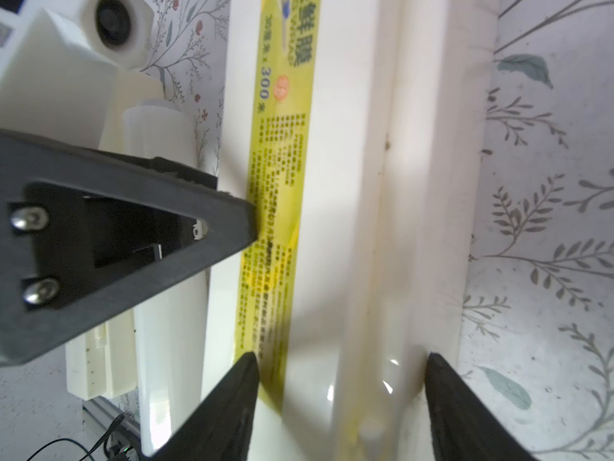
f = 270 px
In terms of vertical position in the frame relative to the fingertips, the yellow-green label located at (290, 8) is further up.
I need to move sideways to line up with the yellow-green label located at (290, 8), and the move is 0.019 m to the left.
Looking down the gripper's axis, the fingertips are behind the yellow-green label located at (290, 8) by 0.051 m.
